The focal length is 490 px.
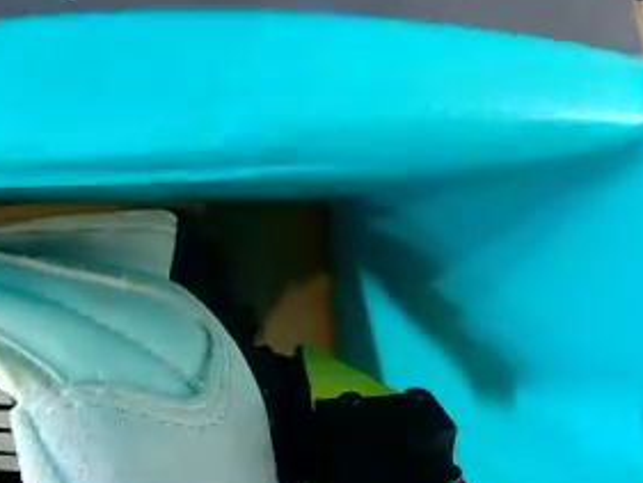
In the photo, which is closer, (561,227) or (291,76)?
(291,76)

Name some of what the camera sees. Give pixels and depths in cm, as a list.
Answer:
- shoebox wall (218, 92): 3.5 cm

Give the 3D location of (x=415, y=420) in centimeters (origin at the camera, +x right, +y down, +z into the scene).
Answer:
(1.8, 3.4, 8.7)

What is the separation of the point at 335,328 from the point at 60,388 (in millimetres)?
125

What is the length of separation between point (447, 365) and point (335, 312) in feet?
0.236

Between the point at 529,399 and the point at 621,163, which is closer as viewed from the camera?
the point at 621,163

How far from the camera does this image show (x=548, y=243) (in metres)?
0.071

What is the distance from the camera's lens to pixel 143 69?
33 mm

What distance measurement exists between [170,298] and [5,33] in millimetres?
60

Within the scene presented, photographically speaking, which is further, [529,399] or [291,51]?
[529,399]

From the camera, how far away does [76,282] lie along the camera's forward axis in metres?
0.076

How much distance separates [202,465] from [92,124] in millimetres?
54

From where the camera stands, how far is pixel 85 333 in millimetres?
65

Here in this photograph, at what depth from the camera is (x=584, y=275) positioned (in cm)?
6.6

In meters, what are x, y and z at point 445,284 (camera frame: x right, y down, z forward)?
(0.026, 0.010, 0.100)

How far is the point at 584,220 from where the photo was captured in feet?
0.205

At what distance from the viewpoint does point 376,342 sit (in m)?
0.138

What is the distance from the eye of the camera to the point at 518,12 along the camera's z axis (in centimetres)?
20.6
